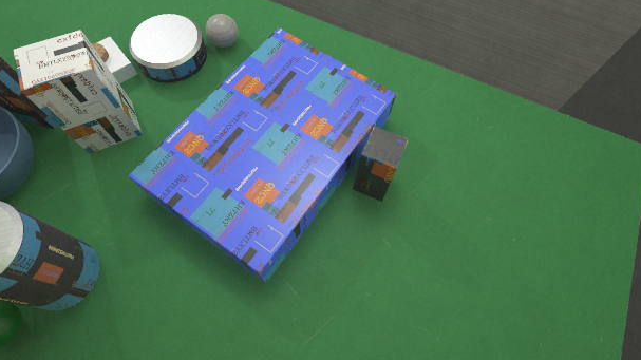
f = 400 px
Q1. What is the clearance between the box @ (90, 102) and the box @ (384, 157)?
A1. 246 millimeters

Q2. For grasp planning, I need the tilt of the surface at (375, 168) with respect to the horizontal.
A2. 90°

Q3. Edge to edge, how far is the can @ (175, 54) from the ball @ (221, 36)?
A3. 5 millimeters

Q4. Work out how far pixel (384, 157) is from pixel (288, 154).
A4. 96 millimeters

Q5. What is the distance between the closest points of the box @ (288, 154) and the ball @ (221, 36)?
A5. 54 millimeters

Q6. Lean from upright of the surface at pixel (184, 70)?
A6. 0°

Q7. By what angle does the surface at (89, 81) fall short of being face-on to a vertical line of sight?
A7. 90°

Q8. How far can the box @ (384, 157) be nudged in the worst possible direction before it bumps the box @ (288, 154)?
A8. 8 millimeters

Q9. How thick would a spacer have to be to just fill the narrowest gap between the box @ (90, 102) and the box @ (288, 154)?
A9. 58 millimeters

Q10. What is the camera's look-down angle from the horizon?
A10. 66°

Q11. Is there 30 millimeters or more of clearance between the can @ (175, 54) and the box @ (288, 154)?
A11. yes

